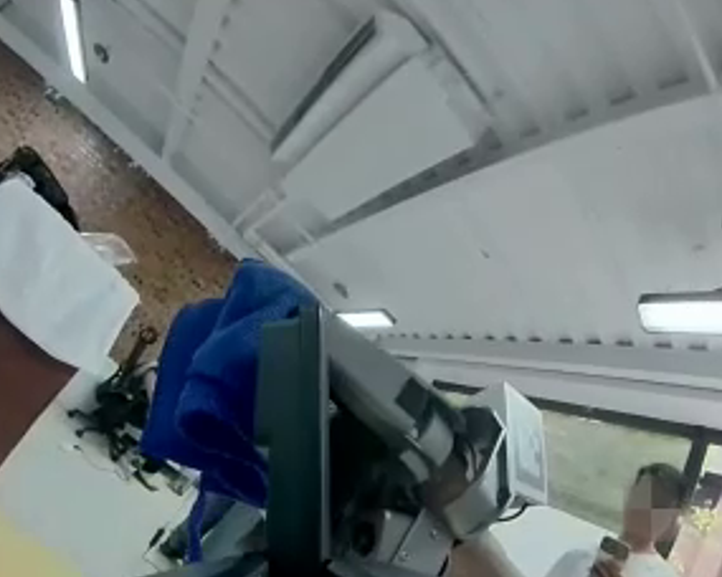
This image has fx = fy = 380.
Query: distance camera the telephone located at (x=290, y=477)
Round it. Reply in plain English.
Result: The telephone located at (x=290, y=477) lies at roughly 0.1 m from the camera.
Query: Checking: how far is point (x=411, y=446) from my camera right now? Round it. Reply in plain English.
Result: Along the camera's viewing axis, point (x=411, y=446) is 0.2 m out.
Query: Depth-wise, how much farther is point (x=388, y=173) than the cloth located at (x=221, y=375)? Round it. Reply in plain English.
Result: Point (x=388, y=173) is more remote from the camera than the cloth located at (x=221, y=375) by 2.2 m.
Query: Which one is more in the foreground, point (x=62, y=502) or point (x=97, y=507)? Reply in plain English.
Result: Between point (x=62, y=502) and point (x=97, y=507), the lens is nearest to point (x=62, y=502).
Query: If you measured from the camera, would point (x=586, y=226) or point (x=485, y=49) be closer? Reply in plain English.
Result: Of point (x=586, y=226) and point (x=485, y=49), the one in front from the camera's view is point (x=485, y=49).
